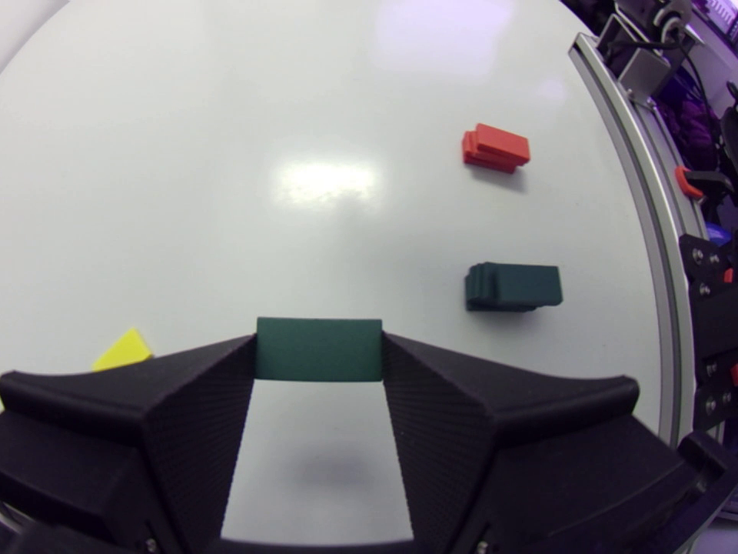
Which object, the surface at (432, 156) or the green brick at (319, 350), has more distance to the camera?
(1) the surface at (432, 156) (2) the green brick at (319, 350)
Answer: 1
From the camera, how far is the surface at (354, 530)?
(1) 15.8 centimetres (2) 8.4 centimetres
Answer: 1
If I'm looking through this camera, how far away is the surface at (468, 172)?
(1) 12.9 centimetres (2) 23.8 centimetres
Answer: 2
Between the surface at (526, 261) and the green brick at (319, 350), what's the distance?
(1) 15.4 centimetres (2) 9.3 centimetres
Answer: 1
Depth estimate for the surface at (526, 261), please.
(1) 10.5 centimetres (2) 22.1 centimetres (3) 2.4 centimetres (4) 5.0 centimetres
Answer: 2
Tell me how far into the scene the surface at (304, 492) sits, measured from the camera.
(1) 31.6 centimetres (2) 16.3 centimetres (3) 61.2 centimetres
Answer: 2
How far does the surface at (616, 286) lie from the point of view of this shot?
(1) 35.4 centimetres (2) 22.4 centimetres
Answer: 2
